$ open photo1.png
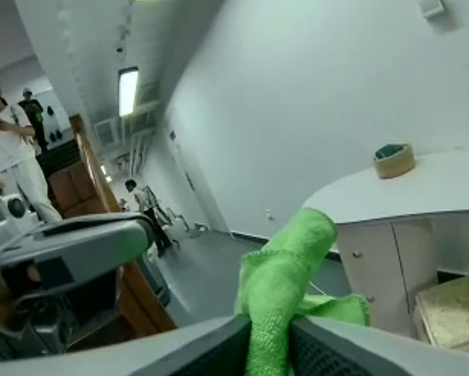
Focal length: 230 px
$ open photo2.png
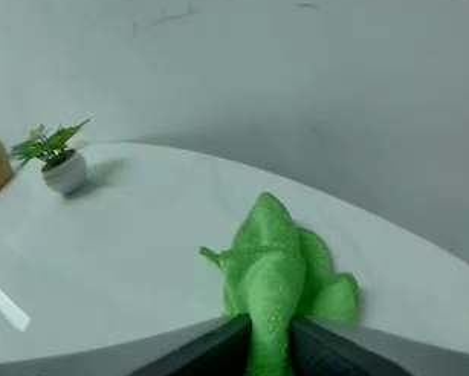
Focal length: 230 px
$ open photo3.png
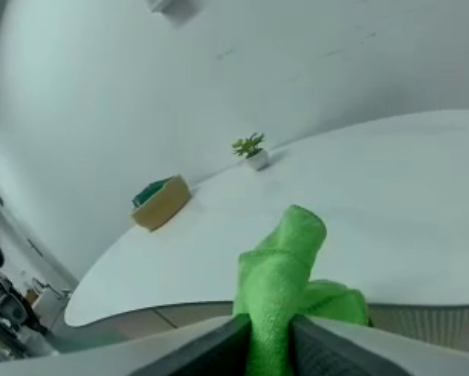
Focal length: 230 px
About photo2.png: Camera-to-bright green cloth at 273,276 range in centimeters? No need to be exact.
Roughly 9 cm.
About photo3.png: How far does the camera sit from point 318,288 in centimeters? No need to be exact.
Somewhere near 10 cm.
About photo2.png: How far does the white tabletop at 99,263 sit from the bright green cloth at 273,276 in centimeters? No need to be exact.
Roughly 17 cm in a straight line.
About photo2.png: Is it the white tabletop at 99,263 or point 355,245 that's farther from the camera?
The white tabletop at 99,263 is the more distant one.
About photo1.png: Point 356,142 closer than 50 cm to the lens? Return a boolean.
false
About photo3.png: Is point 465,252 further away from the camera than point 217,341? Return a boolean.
true
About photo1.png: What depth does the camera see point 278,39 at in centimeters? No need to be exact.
Its depth is about 129 cm.
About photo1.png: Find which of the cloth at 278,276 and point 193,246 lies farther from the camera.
The more distant is point 193,246.
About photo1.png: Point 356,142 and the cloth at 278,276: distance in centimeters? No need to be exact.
Close to 128 cm.
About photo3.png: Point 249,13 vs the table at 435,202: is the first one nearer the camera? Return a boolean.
false
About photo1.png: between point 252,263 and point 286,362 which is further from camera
Point 252,263 is further away.
